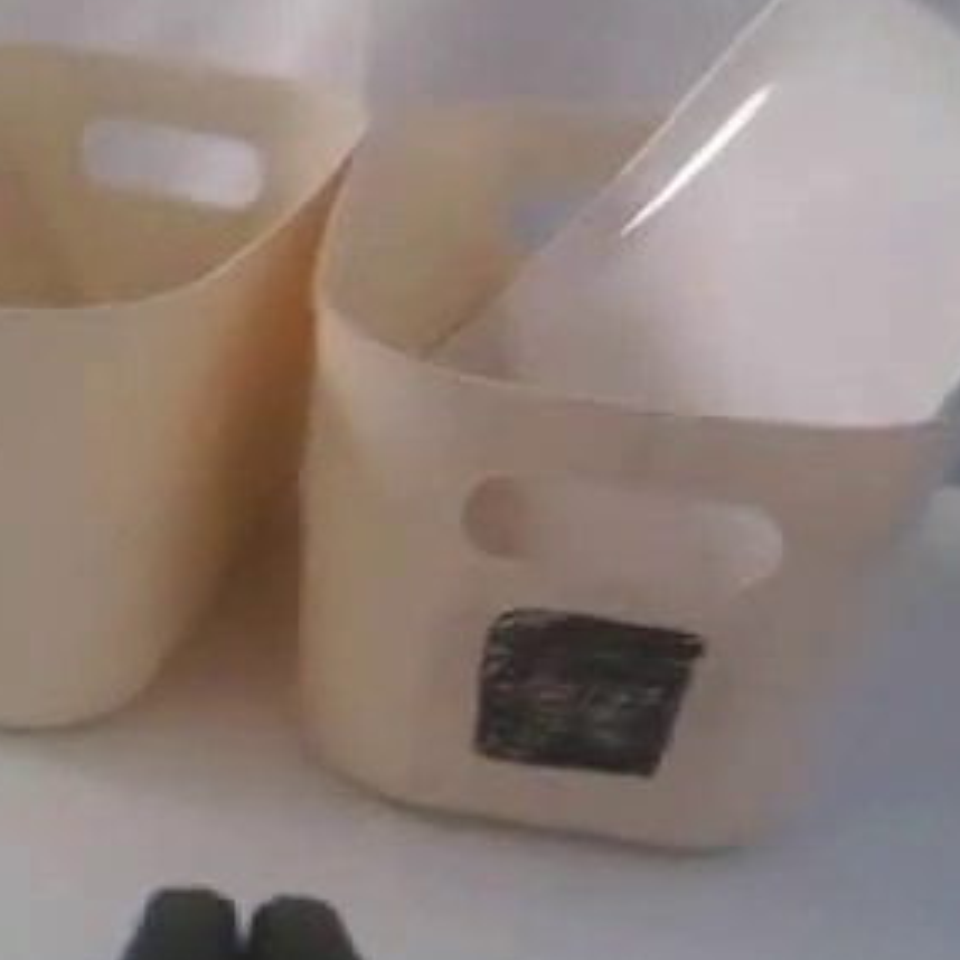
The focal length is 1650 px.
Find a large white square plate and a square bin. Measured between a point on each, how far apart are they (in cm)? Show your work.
Large white square plate: at (813, 213), depth ≈ 52.5 cm
Square bin: at (417, 615), depth ≈ 46.1 cm
Difference in the image plane ≈ 18.1 cm
Depth difference = 52.5 − 46.1 = 6.4 cm
Distance = √(difference in the image plane² + depth difference²) = √(18.1² + 6.4²) = 19.2 cm
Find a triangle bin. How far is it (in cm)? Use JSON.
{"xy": [149, 397], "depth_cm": 46.9}
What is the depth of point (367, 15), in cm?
69.5
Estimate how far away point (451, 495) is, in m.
0.433
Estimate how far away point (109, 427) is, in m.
0.465
